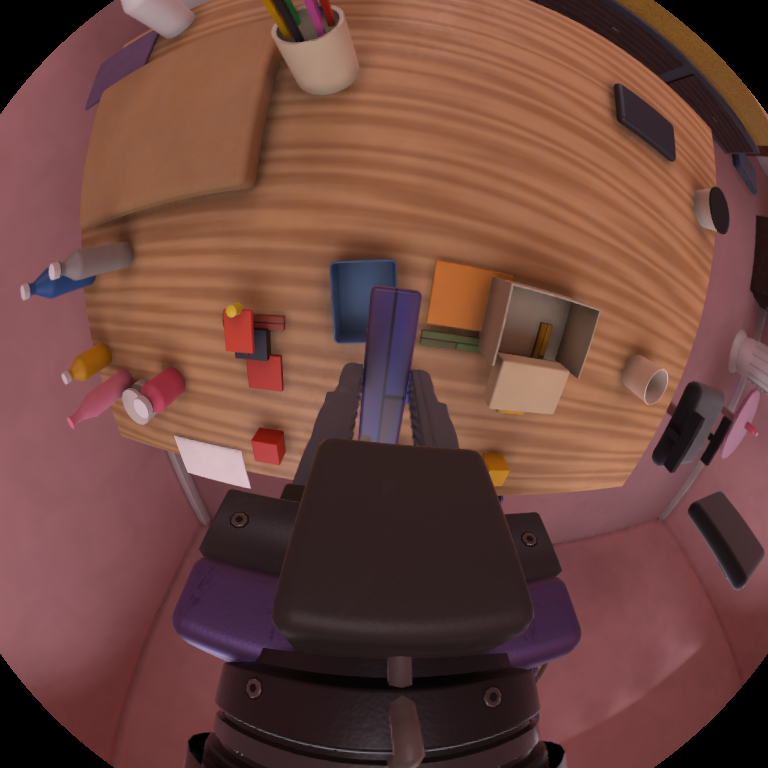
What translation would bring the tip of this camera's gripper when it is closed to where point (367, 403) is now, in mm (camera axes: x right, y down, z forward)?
(-11, 15, 7)

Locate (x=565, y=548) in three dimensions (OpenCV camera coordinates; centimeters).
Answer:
(178.9, 162.1, 205.4)

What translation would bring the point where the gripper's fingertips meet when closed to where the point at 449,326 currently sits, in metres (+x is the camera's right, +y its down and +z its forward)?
(0.111, -0.095, 0.301)

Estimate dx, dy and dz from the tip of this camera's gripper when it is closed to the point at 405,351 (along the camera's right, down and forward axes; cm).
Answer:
(1.1, -1.5, -0.9)

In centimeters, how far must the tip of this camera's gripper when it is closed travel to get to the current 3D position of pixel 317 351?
35.9

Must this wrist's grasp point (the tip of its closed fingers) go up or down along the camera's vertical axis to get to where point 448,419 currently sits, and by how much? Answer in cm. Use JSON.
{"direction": "down", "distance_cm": 1.8}

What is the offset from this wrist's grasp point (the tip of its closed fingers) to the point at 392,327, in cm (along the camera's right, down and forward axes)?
(0.3, -2.8, -1.5)

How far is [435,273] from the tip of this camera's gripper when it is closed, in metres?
0.32

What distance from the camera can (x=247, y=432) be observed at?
1.938 feet

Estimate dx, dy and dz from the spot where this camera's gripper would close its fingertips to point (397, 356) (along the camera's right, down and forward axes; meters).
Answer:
(0.007, -0.013, -0.008)

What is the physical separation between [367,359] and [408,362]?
2.4 centimetres

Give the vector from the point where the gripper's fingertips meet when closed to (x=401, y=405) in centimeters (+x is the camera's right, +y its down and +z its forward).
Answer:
(1.0, 1.6, 0.8)

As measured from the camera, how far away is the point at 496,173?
0.35 metres

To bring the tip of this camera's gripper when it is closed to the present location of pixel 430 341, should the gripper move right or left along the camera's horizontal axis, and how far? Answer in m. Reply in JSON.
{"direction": "right", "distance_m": 0.079}

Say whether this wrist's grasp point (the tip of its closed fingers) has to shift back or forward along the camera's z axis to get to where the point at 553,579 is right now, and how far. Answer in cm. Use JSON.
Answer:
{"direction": "back", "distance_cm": 12.5}

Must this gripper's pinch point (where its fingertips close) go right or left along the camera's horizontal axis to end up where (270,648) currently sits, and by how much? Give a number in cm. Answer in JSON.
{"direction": "left", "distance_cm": 2.0}

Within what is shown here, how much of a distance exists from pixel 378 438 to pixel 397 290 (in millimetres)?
97

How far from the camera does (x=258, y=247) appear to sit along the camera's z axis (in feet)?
1.36

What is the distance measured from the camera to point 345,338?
459mm

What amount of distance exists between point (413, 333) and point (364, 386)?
44 mm
